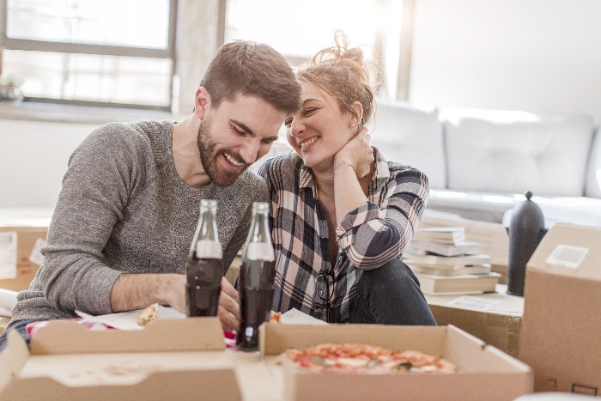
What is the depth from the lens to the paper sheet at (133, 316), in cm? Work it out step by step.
Opposite edges: (84, 321), (185, 315)
Actual size parallel to the image plane ~ 17.5 cm
Size in pixels = sqrt((185 - 84)**2 + (321 - 315)**2) = 101 px
Focal length ~ 720 px
Depth = focal length * actual size / size in pixels = 720 * 17.5 / 101 = 124.8 cm
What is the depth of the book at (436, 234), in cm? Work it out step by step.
Opposite edges: (413, 235), (465, 235)
Actual size parallel to the image plane ~ 16.1 cm
Size in pixels = 465 - 413 = 52 px
Depth = focal length * actual size / size in pixels = 720 * 16.1 / 52 = 222.9 cm
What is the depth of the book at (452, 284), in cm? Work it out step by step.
Opposite edges: (419, 284), (498, 283)
Actual size parallel to the image plane ~ 23.8 cm
Size in pixels = sqrt((498 - 419)**2 + (284 - 283)**2) = 79 px
Depth = focal length * actual size / size in pixels = 720 * 23.8 / 79 = 216.9 cm
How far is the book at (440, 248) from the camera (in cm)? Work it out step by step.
Opposite edges: (408, 247), (481, 249)
Actual size parallel to the image plane ~ 22.6 cm
Size in pixels = sqrt((481 - 408)**2 + (249 - 247)**2) = 73 px
Depth = focal length * actual size / size in pixels = 720 * 22.6 / 73 = 222.9 cm
